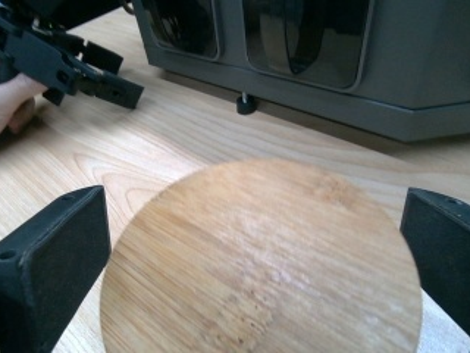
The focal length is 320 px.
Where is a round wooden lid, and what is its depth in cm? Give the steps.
Location: (262, 265)
Edge pixels: (112, 256), (410, 256)
Apparent span = 410 - 112 = 298 px
Physical span ~ 6.7 cm
Depth = focal length * physical span / apparent span = 320 * 6.7 / 298 = 7.2 cm
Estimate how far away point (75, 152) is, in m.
0.266
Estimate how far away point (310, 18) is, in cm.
17.7
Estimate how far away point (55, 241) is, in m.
0.068
